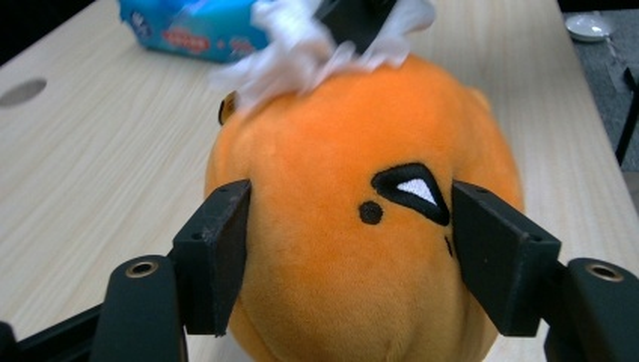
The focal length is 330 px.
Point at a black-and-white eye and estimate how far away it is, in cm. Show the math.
Location: (404, 184)
Opposite edges: (408, 205), (426, 167)
Size in the image = √((426 − 408)² + (205 − 167)²) = 42 px
Physical size ≈ 1.1 cm
Distance = focal length × physical size / size in the image = 330 × 1.1 / 42 = 8.6 cm
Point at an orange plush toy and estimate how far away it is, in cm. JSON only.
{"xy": [351, 150], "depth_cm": 8.5}
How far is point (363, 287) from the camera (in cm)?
7.7
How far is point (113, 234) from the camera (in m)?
0.21
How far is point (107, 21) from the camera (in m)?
0.43
